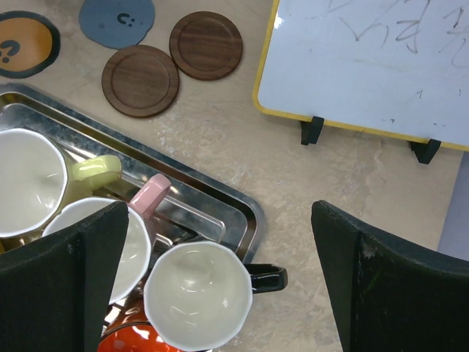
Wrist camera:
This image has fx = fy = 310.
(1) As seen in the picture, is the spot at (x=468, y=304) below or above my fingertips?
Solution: Below
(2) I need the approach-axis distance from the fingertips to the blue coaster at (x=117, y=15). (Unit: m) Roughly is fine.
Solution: 0.30 meters
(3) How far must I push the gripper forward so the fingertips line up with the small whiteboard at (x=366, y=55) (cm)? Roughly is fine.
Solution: 22 centimeters
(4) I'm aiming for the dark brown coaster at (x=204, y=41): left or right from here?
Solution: Left
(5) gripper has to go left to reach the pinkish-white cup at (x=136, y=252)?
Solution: Yep
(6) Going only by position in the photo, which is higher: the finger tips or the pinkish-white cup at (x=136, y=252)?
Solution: The finger tips
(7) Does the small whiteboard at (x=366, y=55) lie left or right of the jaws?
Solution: Right
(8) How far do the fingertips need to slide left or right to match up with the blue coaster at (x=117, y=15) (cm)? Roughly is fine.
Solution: Left: 13 centimeters
